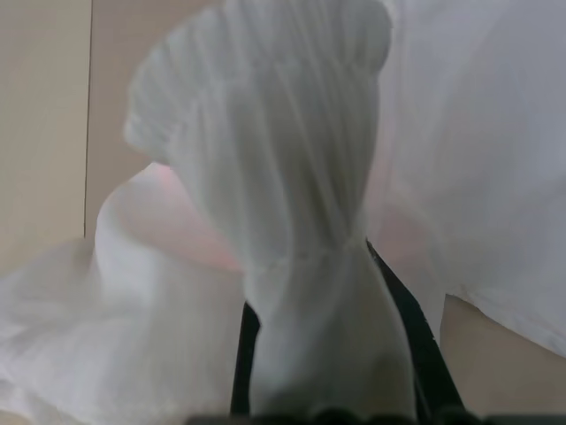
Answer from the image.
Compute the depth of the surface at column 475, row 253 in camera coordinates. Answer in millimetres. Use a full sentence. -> The surface at column 475, row 253 appears at a camera distance of 121 millimetres.
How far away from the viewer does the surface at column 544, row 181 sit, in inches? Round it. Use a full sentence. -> The z-distance from the camera to the surface at column 544, row 181 is 5 inches.
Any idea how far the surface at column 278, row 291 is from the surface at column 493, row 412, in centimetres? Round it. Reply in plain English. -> Straight-line distance, the surface at column 278, row 291 to the surface at column 493, row 412: 9 centimetres.
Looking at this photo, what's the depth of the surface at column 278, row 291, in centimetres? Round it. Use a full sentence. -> From where the picture was taken, the surface at column 278, row 291 is about 7 centimetres away.
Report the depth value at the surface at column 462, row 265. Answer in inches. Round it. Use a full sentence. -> From the viewpoint of this photo, the surface at column 462, row 265 is 5 inches away.
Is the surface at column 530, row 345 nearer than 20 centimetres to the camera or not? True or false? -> true
